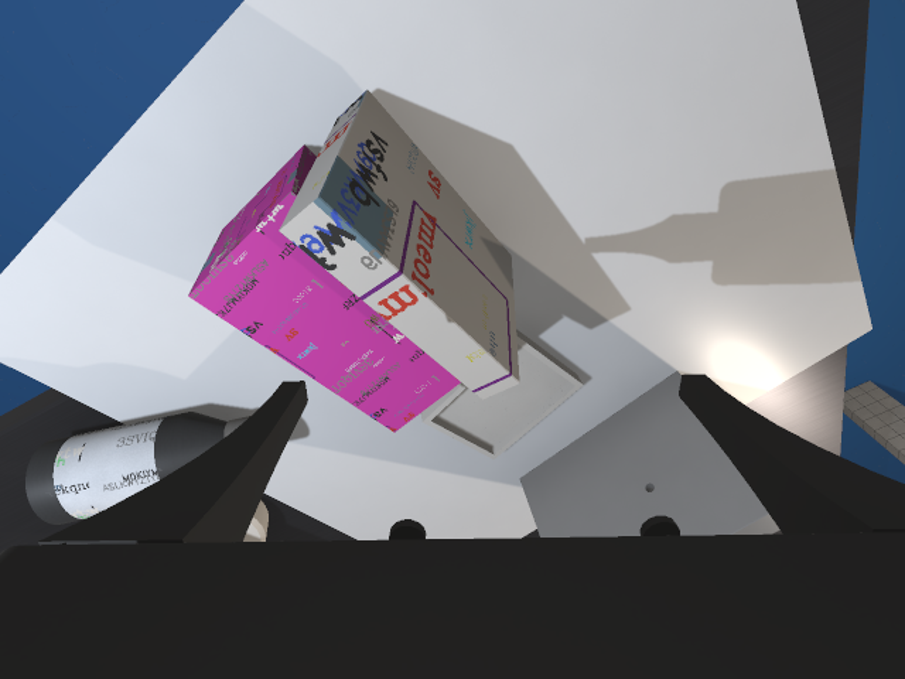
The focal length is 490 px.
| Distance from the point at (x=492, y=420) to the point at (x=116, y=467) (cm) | 23.6 |
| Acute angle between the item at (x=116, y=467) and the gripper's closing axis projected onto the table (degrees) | 6 |
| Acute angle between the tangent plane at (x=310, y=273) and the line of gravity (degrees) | 90 |
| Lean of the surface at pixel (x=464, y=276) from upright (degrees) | 16 |
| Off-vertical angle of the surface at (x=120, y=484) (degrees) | 68 |
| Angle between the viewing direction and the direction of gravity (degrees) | 37 |
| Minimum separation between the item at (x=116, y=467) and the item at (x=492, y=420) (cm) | 10.4 |
